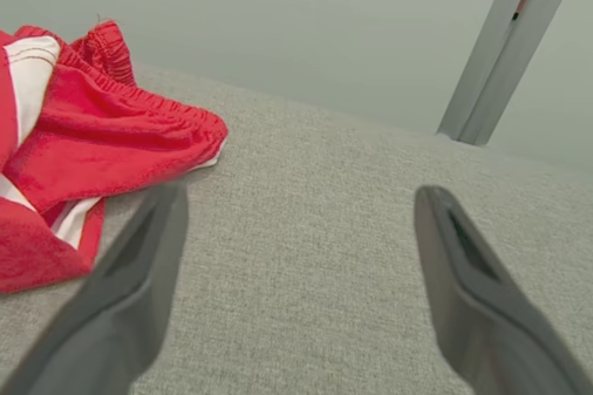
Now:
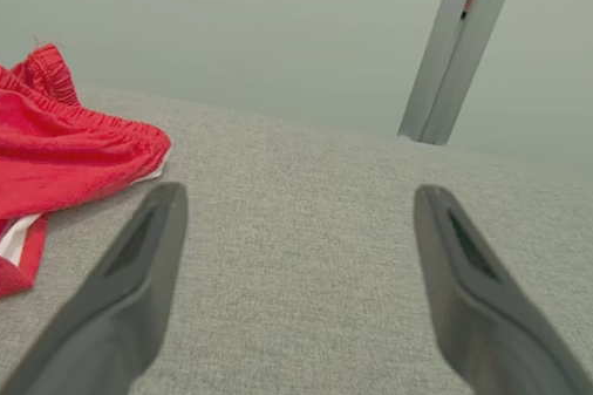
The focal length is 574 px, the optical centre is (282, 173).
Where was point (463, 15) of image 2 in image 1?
[515, 16]
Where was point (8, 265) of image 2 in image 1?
[70, 249]
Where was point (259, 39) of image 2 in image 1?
[304, 26]
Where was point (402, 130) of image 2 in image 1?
[441, 129]
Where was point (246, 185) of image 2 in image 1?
[302, 180]
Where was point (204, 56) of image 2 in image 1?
[247, 40]
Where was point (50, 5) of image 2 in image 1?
out of view
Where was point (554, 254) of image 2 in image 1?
out of view
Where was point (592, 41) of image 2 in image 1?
out of view
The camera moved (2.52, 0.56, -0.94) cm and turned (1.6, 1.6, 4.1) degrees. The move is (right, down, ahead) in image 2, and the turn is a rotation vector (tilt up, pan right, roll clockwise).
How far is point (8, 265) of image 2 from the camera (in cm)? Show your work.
In image 1: (70, 249)
Lens distortion: small
Without the rotation = (70, 249) rotated by (-1.6, -1.6, -4.1) degrees = (57, 282)
Shift in x = 57 - 8 = 49 px
Pixels from centre = 57 - 282 = -225 px
Depth = (focal length · move right - pixels from centre · move ahead) / shift = (574 · 2.52 - (-225) · (-0.94)) / 49 = (1446.48 - 211.5) / 49 = 1234.98 / 49 = 25.2 cm
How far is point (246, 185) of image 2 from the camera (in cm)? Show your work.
In image 1: (302, 180)
Lens distortion: small
Without the rotation = (302, 180) rotated by (-1.6, -1.6, -4.1) degrees = (287, 195)
Shift in x = 287 - 246 = 41 px
Pixels from centre = 287 - 282 = 5 px
Depth = (focal length · move right - pixels from centre · move ahead) / shift = (574 · 2.52 - 5 · (-0.94)) / 41 = (1446.48 - (-4.7)) / 41 = 1451.18 / 41 = 35.4 cm
